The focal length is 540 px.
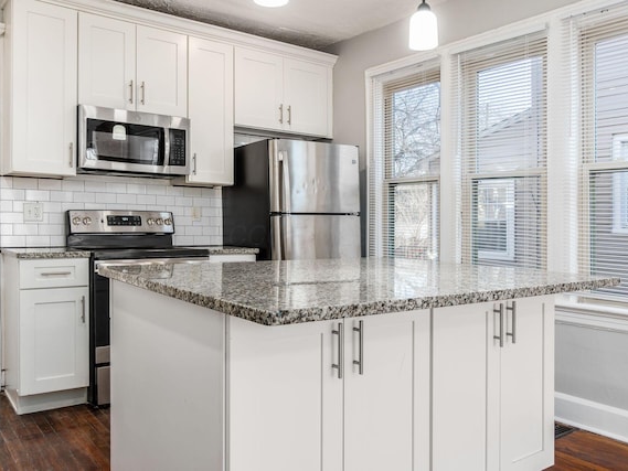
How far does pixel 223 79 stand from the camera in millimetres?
3763

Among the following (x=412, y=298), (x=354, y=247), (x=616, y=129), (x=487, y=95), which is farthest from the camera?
(x=354, y=247)

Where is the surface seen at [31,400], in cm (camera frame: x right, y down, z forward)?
(-155, 91, 293)

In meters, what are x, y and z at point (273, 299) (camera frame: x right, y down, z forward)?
(-0.09, 0.14, 1.17)

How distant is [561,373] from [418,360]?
1.83 metres

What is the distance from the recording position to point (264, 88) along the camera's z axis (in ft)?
13.0

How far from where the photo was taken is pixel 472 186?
3.43 meters

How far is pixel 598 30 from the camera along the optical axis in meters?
2.82

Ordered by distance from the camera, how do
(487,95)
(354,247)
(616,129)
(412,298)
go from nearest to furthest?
(412,298), (616,129), (487,95), (354,247)

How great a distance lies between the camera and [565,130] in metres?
2.92

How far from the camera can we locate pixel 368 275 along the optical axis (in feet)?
5.89

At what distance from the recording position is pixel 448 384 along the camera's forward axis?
163 cm

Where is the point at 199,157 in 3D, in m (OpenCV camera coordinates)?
(-0.78, -0.53, 3.67)

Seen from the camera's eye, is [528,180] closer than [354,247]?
Yes

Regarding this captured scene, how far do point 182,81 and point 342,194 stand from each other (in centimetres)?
133

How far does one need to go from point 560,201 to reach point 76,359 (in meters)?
2.78

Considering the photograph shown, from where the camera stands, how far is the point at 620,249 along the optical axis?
8.97 ft

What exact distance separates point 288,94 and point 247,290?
302 cm

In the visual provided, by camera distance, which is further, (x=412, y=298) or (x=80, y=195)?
(x=80, y=195)

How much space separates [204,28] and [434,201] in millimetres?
1941

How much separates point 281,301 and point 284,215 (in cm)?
245

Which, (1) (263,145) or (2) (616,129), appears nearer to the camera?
(2) (616,129)

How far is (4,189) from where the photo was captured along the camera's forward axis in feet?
10.7
